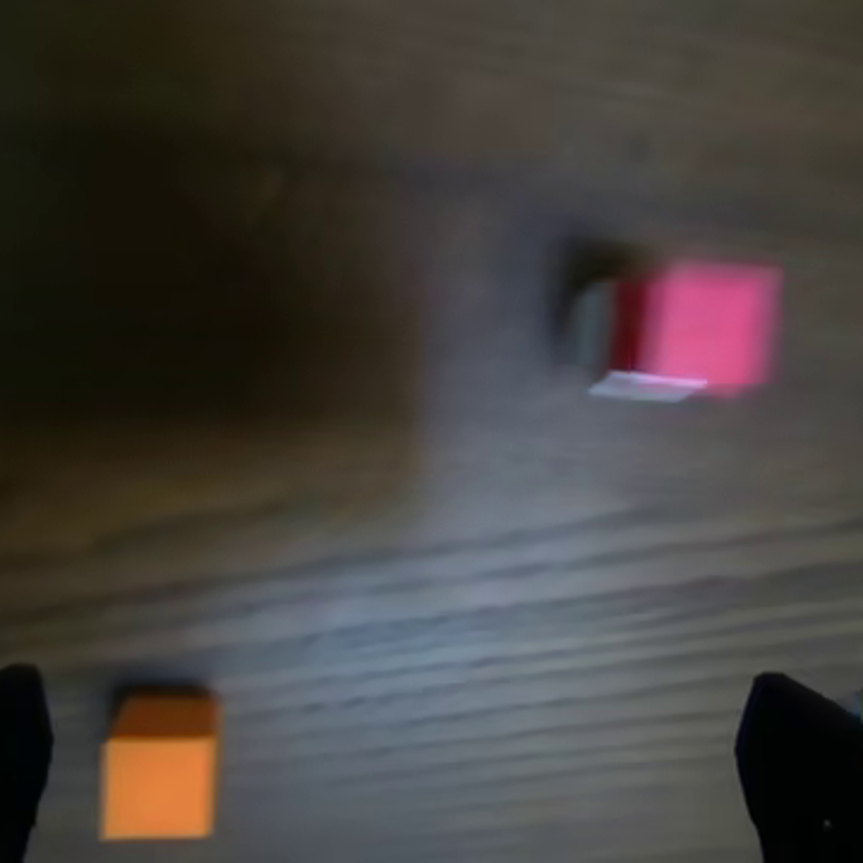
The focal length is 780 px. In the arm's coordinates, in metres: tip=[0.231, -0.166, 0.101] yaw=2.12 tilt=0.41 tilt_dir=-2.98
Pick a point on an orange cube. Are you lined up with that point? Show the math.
Orange cube: pixel (164, 739)
Going straight down, the gripper lands at: (325, 531)
Offset right in the picture ≈ -0.039 m
Offset up in the picture ≈ -0.046 m
Picture right, in the arm's axes = (cos(yaw), sin(yaw)) = (cos(2.12), sin(2.12)) = (-0.522, 0.853)
Picture up, in the arm's axes = (-sin(yaw), cos(yaw)) = (-0.853, -0.522)
Move = offset right × picture right + offset up × picture up = -0.039 × (-0.522, 0.853) + (-0.046) × (-0.853, -0.522) = (0.060, -0.009) m
New position = tip + move = (0.231, -0.166) + (0.060, -0.009) = (0.291, -0.175) m
Distance to move = √(0.060² + (-0.009)²) = 0.061 m
Lined up (within 0.02 m)? 0.061 ≥ 0.02, so no
